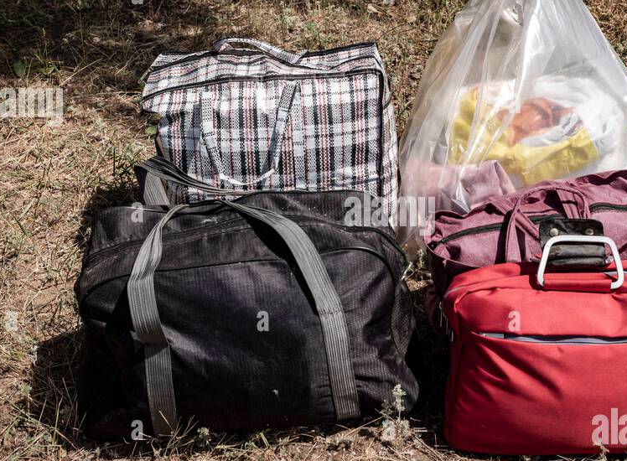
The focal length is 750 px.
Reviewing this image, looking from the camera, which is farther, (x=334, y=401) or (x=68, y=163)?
(x=68, y=163)

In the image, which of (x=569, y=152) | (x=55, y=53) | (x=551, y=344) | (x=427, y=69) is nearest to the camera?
(x=551, y=344)

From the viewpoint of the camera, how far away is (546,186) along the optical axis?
2327mm

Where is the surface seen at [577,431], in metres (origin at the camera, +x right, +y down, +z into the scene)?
(0.73, 0.55, 1.98)

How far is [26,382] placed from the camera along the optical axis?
245cm

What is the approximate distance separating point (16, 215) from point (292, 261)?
56.3 inches

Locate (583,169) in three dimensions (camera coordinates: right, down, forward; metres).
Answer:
(0.93, -0.21, 2.49)

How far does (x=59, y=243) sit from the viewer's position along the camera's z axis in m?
2.89

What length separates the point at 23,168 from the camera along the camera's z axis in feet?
10.4

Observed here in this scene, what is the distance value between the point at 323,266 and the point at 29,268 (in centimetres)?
130

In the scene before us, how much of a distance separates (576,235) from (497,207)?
337mm

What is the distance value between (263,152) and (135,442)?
3.28 feet

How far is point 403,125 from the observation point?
3.13m

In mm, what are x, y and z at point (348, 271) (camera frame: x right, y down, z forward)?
(98, 116, 2071)

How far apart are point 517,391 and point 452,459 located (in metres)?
0.33

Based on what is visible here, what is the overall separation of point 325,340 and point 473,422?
48 cm

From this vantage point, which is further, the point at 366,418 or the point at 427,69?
the point at 427,69

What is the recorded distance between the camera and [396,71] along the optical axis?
3.37 meters

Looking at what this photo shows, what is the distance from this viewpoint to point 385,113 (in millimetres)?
2567

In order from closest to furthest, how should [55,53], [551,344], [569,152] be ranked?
[551,344]
[569,152]
[55,53]

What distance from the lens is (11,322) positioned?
8.63ft

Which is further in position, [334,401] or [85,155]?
[85,155]

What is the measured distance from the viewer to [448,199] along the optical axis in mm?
2546
